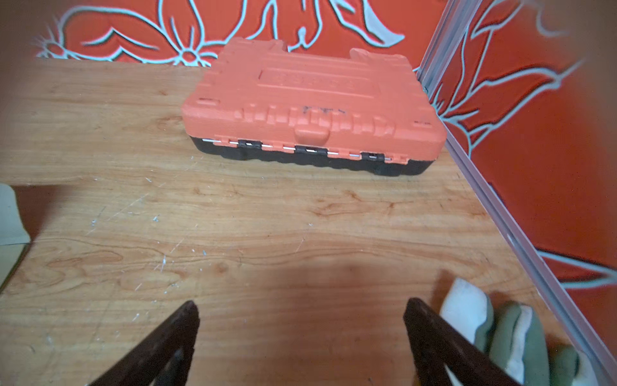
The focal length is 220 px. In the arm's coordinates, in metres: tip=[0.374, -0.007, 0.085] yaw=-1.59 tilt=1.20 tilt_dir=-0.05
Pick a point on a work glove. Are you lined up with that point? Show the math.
Work glove: at (500, 327)
Spot straight below the gripper: (296, 342)
Offset right in the image ≈ 0.139 m
Offset up in the image ≈ 0.008 m
Image right, in the arm's axes = (cos(yaw), sin(yaw)) = (cos(-1.59), sin(-1.59)) = (-0.019, -1.000)
Image up, in the arm's axes = (-sin(yaw), cos(yaw)) = (1.000, -0.019)
Move = offset right × image right + offset up × image up = 0.139 × (-0.019, -1.000) + 0.008 × (1.000, -0.019) = (0.005, -0.139) m
Target = tip + move = (0.374, -0.007) + (0.005, -0.139) = (0.379, -0.146) m
Distance to move = √(0.005² + (-0.139)²) = 0.139 m
Lined up (within 0.02 m)? 0.139 ≥ 0.02, so no
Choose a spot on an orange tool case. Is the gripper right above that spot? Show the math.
Orange tool case: at (310, 100)
Spot straight below the gripper: (296, 342)
Offset right in the image ≈ 0.007 m
Offset up in the image ≈ 0.196 m
Image right, in the arm's axes = (cos(yaw), sin(yaw)) = (cos(-1.59), sin(-1.59)) = (-0.019, -1.000)
Image up, in the arm's axes = (-sin(yaw), cos(yaw)) = (1.000, -0.019)
Move = offset right × image right + offset up × image up = 0.007 × (-0.019, -1.000) + 0.196 × (1.000, -0.019) = (0.196, -0.011) m
Target = tip + move = (0.374, -0.007) + (0.196, -0.011) = (0.570, -0.018) m
Distance to move = √(0.196² + (-0.011)²) = 0.196 m
Lined up (within 0.02 m)? 0.196 ≥ 0.02, so no
